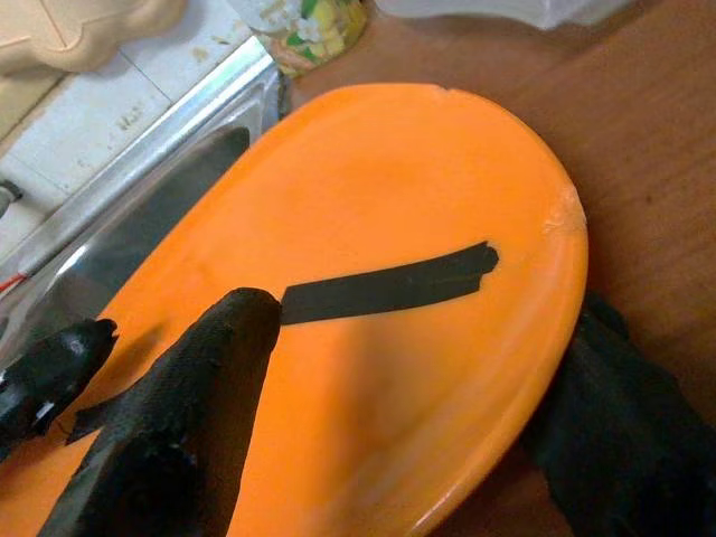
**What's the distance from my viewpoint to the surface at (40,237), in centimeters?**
57 cm.

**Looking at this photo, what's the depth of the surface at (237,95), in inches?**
17 in.

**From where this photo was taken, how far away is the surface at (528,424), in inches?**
3 in.

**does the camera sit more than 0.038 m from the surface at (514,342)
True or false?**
True.

